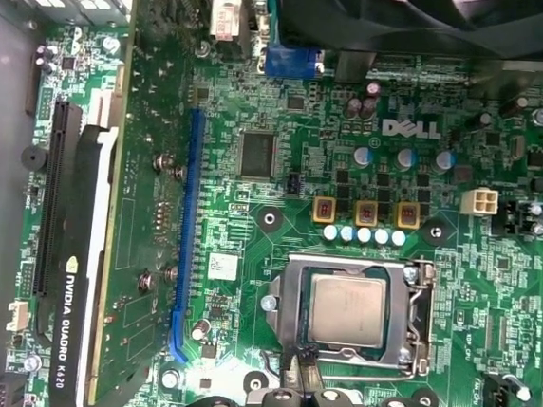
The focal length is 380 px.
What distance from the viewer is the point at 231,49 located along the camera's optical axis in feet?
0.557

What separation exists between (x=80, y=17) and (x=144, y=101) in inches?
3.96

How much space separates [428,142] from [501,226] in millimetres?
49

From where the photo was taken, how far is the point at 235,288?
172mm

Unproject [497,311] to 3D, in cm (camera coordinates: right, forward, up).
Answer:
(10.0, 16.4, -4.8)

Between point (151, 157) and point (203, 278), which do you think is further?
point (203, 278)

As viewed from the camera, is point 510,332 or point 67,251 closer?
point 67,251

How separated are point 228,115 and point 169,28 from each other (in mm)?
52

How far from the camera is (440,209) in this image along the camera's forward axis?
0.555 feet

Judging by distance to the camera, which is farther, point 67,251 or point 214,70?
point 214,70

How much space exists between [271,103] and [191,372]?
0.426 ft

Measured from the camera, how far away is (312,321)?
0.538 feet

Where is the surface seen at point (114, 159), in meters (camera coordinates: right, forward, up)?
(-0.045, 0.108, 0.013)

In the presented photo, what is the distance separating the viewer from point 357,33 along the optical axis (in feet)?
0.395

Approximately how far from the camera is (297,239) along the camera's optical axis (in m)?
0.172

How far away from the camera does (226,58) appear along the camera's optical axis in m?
0.179

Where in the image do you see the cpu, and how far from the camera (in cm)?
[349, 307], 16.3 cm

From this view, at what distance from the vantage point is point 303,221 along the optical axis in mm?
173
